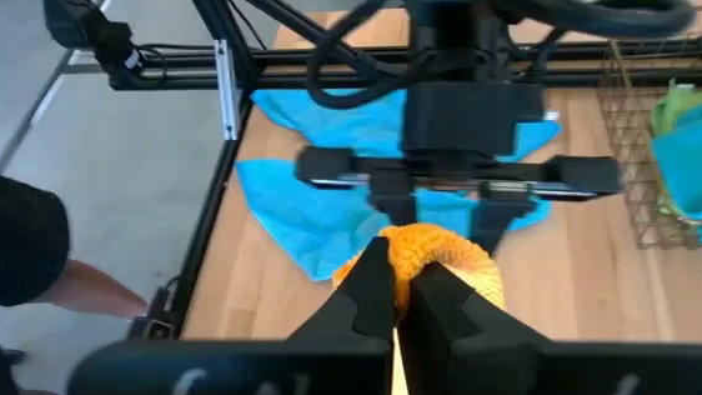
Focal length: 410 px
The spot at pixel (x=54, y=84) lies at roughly 2.23 m from the camera.
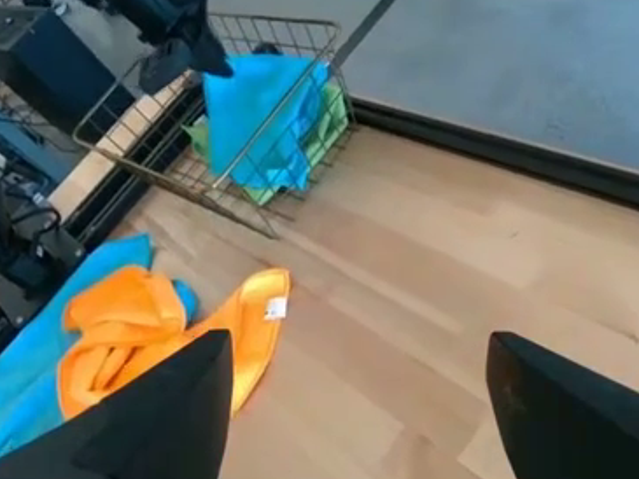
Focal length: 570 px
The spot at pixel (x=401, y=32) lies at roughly 2.05 m from the camera.
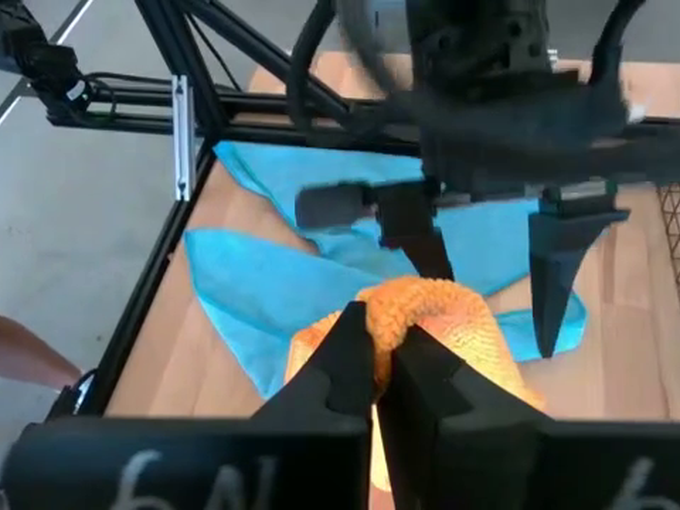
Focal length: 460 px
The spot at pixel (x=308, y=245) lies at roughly 0.54 m from the camera.
